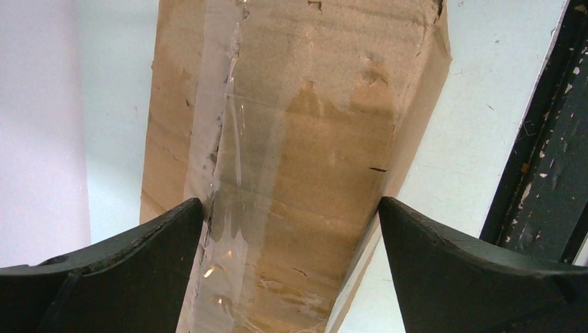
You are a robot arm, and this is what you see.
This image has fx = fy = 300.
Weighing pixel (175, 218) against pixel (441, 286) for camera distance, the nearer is pixel (441, 286).
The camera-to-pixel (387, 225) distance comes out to 135 millimeters.
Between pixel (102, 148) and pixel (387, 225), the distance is 629 millimeters.
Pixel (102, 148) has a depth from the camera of 591 millimeters.
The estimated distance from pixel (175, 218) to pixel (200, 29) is 83 millimeters.
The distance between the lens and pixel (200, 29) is 133 millimeters.
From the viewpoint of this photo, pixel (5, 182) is 519 millimeters away.
